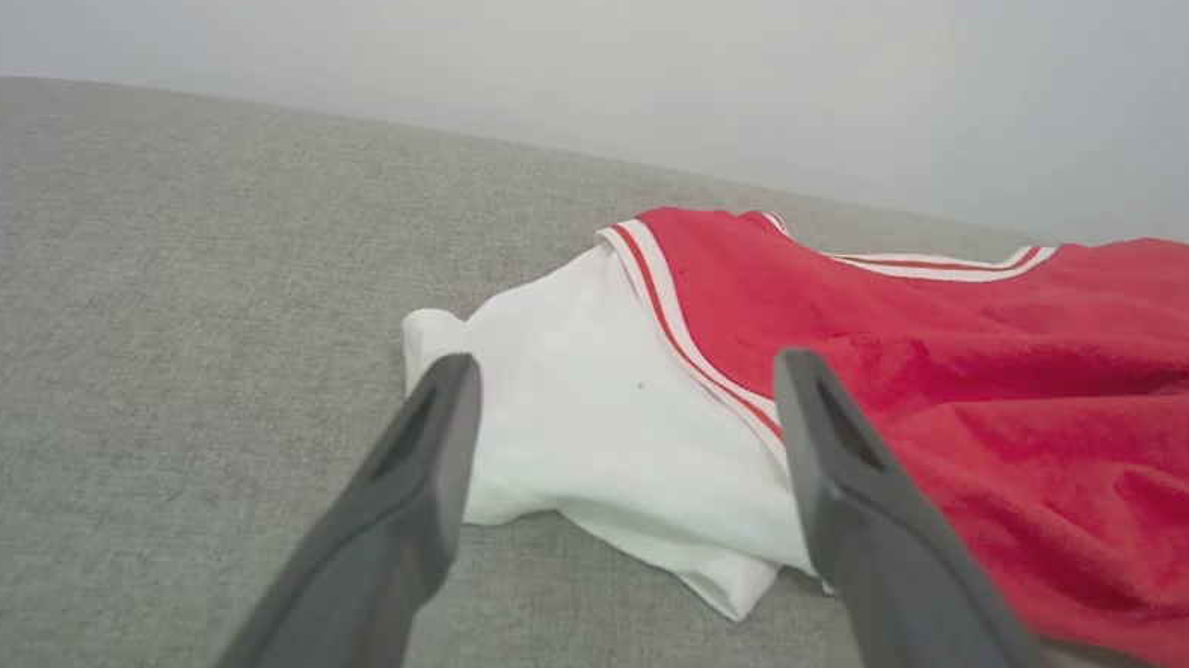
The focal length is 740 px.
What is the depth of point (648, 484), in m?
0.19
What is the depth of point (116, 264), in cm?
24.2
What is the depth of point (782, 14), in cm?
50.1
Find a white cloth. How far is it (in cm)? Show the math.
Position in the image: (611, 447)
Edge pixels: (504, 522), (692, 376)
Size in the image = √((692 - 504)² + (522 - 376)²) = 238 px
Physical size ≈ 6.3 cm
Distance = focal length · physical size / size in the image = 740 · 6.3 / 238 = 19.6 cm
